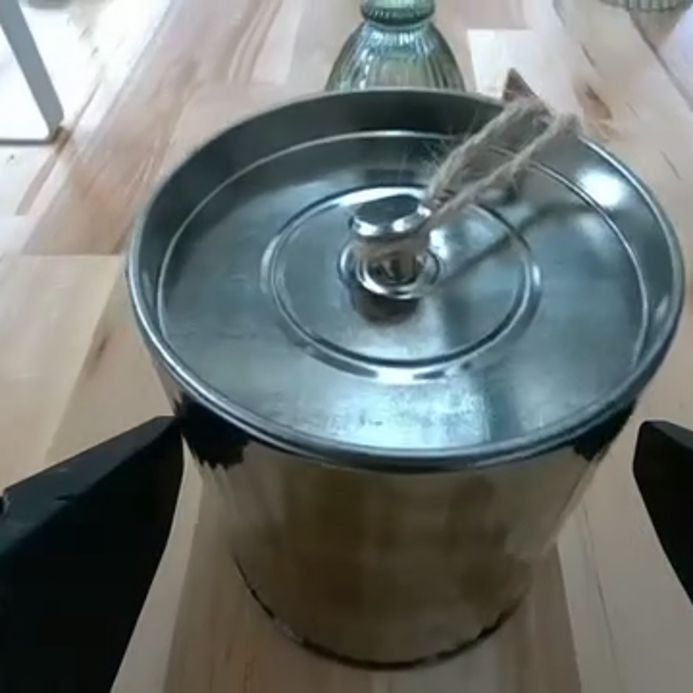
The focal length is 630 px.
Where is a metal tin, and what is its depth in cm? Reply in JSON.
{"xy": [401, 420], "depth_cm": 7.7}
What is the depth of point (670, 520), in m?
0.097
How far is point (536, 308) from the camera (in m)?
0.089
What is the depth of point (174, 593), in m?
0.147
